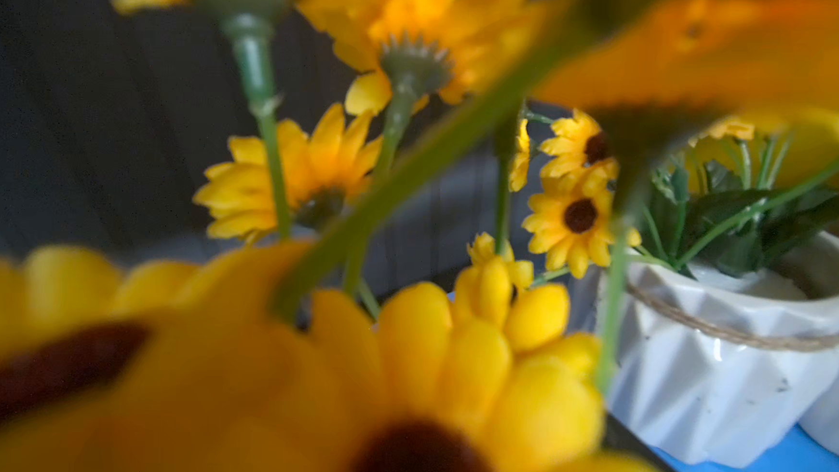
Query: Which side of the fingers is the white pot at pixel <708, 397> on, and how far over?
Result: 4.5 inches right to line up with the white pot at pixel <708, 397>.
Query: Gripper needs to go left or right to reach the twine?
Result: That's right.
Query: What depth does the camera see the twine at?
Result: Roughly 4.1 inches.
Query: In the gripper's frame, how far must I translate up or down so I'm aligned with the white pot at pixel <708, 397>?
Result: For the arm to point straight at the white pot at pixel <708, 397>, its up/down shift in the gripper's frame is 0.8 inches down.
